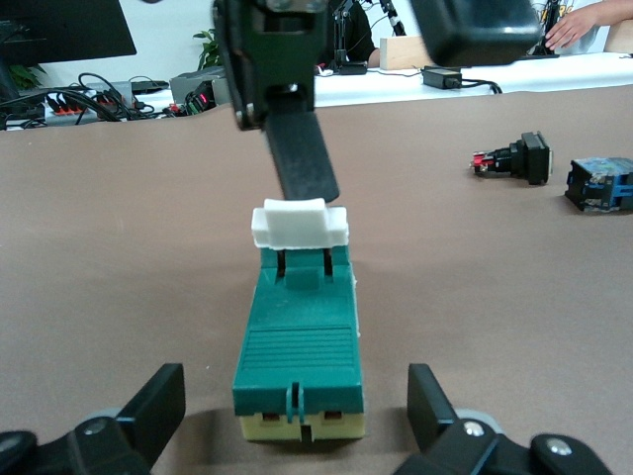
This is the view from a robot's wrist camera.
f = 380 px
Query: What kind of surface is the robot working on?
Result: A plain brown tabletop or covering, with a white desk behind it.
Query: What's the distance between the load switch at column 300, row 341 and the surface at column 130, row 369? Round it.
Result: ~3in
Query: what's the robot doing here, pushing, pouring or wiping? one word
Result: Pushing
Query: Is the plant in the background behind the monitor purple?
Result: No, the leaves visible near the monitor are green.
